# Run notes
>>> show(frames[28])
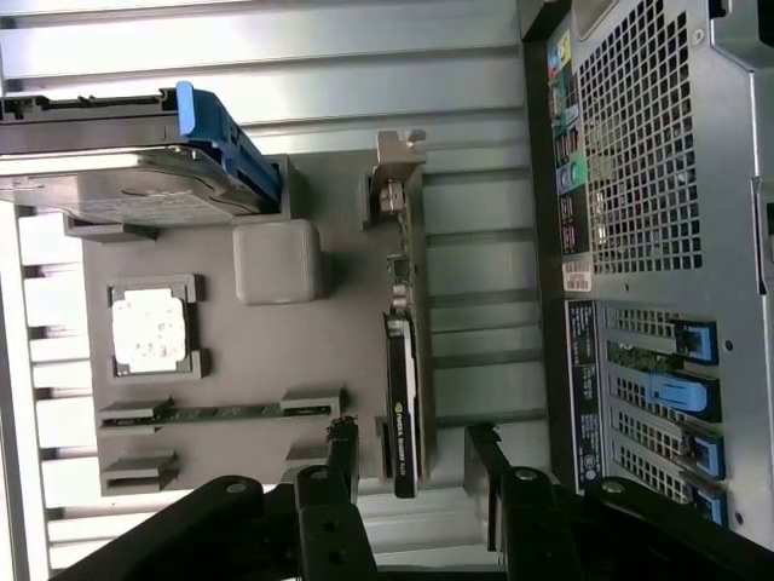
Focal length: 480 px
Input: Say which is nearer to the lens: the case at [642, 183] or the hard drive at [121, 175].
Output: the hard drive
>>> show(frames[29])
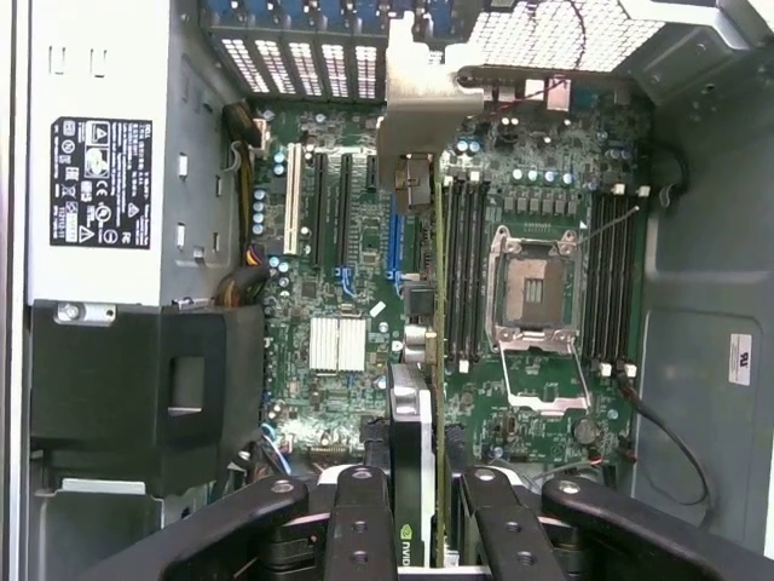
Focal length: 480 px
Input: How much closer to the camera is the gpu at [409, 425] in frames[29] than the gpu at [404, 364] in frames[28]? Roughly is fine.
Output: 4 in
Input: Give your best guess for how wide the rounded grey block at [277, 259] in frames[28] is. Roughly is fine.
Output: 1 in
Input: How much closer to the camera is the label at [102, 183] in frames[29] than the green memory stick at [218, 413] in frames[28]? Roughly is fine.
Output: 2 in
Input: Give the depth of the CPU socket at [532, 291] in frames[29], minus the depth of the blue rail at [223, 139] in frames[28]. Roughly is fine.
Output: 9 in
